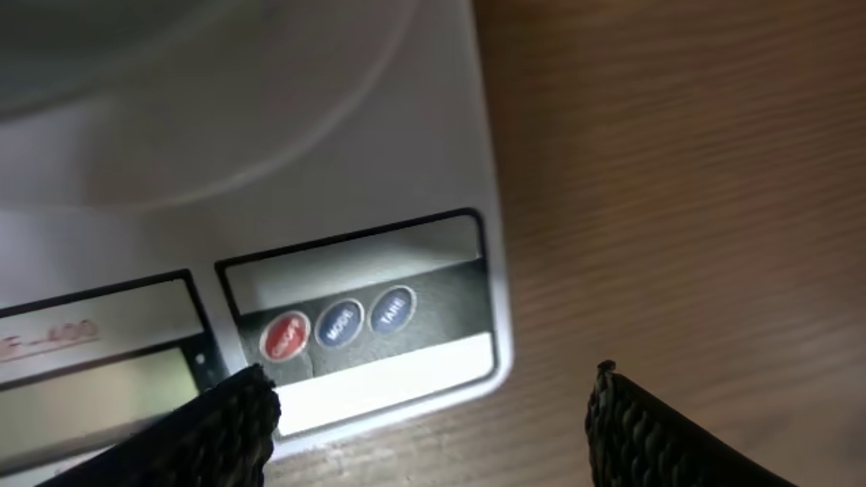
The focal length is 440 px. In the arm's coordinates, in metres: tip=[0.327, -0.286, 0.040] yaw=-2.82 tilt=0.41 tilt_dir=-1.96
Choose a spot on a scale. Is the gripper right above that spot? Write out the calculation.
Scale: pixel (251, 221)
Going straight down, the gripper lands at: (403, 349)
Error right in the picture ≈ -0.038 m
Error up in the picture ≈ 0.037 m
Picture right, in the arm's axes = (cos(yaw), sin(yaw)) = (cos(-2.82), sin(-2.82)) = (-0.949, -0.316)
Picture up, in the arm's axes = (-sin(yaw), cos(yaw)) = (0.316, -0.949)
Move = error right * picture right + error up * picture up = -0.038 * (-0.949, -0.316) + 0.037 * (0.316, -0.949) = (0.048, -0.023) m
New position = tip + move = (0.327, -0.286) + (0.048, -0.023) = (0.375, -0.309) m
Length of the move = sqrt(0.048^2 + (-0.023)^2) = 0.053 m
Lined up (within 0.02 m)? 0.053 >= 0.02, so no
